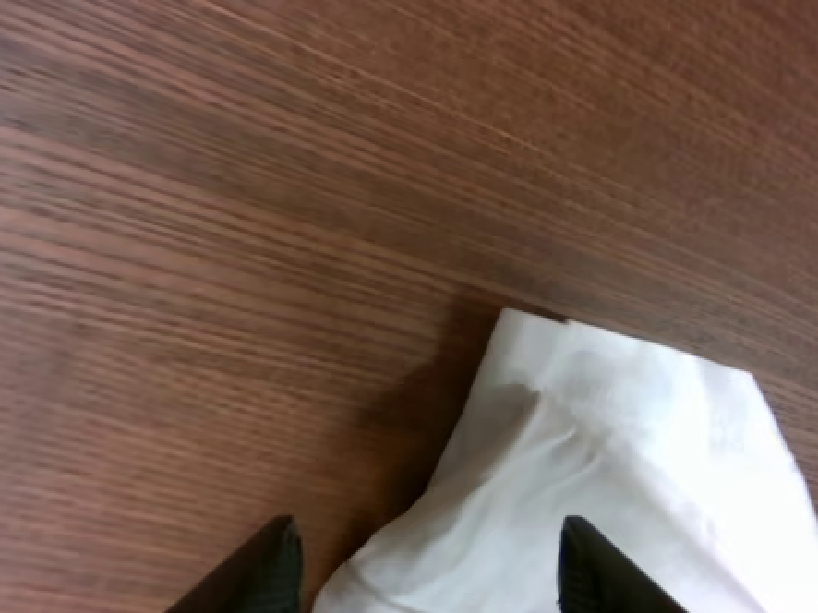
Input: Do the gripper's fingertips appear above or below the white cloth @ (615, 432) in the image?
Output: Below.
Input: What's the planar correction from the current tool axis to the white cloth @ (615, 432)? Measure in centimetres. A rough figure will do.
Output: Right 5 centimetres and down 2 centimetres.
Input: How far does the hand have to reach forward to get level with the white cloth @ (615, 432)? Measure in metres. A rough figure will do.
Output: 0.06 metres.
